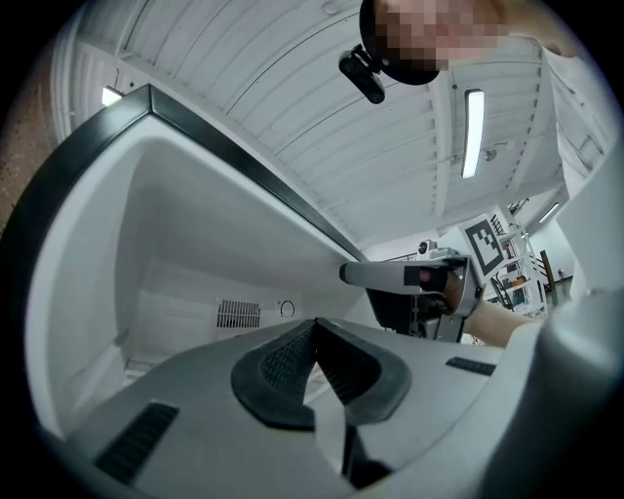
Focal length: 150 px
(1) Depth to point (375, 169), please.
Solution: Point (375, 169) sits about 1.786 m away.
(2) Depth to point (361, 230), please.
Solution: Point (361, 230) sits about 3.279 m away.
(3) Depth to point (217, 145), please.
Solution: Point (217, 145) sits about 0.065 m away.
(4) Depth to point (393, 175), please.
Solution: Point (393, 175) sits about 1.845 m away.
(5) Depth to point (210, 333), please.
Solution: Point (210, 333) sits about 0.184 m away.
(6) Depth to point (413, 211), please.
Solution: Point (413, 211) sits about 2.594 m away.
